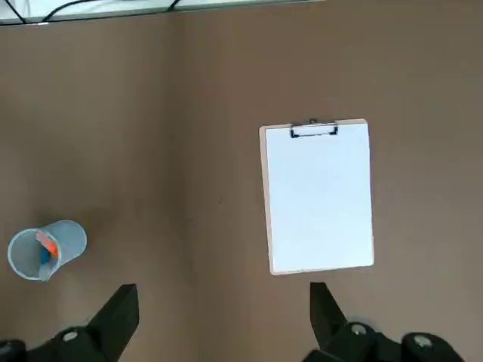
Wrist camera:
- the clipboard breadth: 220 millimetres
- the clipboard longest dimension: 308 millimetres
- the clipboard depth estimate: 602 millimetres
